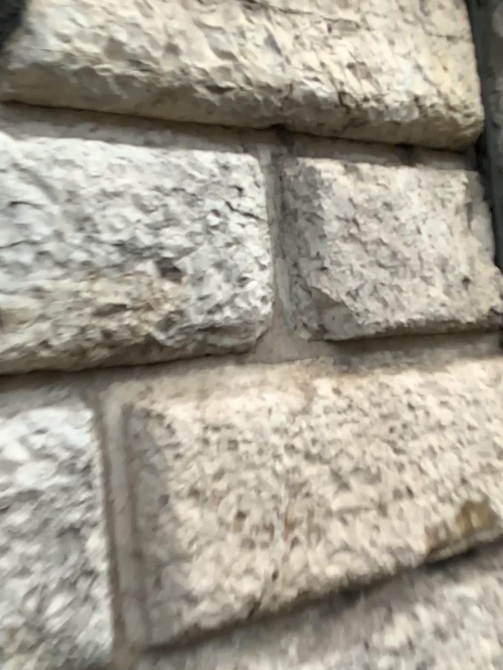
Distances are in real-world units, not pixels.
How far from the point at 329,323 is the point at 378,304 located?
0.37 ft

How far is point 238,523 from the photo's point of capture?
1.29 m

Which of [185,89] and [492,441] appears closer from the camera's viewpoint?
[185,89]

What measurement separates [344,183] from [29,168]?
61cm

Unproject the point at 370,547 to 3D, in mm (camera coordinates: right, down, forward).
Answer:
(210, 374, 1411)

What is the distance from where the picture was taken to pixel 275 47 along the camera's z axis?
57.5 inches

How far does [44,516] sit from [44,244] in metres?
0.38

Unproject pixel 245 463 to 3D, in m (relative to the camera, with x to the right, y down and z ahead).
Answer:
(-0.01, 0.21, 1.30)

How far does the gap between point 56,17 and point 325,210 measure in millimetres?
568

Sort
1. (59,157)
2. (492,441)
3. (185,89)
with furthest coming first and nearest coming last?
(492,441) → (185,89) → (59,157)

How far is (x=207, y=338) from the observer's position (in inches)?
53.3

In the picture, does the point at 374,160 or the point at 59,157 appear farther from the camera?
the point at 374,160

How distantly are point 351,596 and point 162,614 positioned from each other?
16.4 inches

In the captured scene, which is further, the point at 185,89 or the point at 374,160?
the point at 374,160

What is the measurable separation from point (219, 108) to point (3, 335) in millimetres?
580

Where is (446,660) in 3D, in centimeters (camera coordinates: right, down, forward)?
(37, 61, 150)

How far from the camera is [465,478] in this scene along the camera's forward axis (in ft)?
5.26

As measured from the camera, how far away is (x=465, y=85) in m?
1.80

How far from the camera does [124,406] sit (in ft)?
4.11

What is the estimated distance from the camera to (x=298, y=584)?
1.35m

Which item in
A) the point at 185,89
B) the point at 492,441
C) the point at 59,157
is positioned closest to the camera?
the point at 59,157

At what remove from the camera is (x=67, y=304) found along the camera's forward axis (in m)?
1.17

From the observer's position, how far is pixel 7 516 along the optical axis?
106cm
